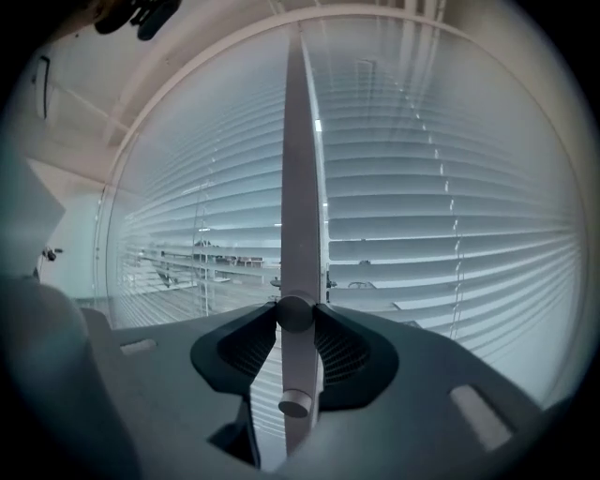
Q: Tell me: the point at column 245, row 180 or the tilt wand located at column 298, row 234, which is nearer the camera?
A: Closer: the tilt wand located at column 298, row 234
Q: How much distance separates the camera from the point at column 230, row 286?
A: Close to 179 mm.
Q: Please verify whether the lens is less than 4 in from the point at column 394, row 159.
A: No
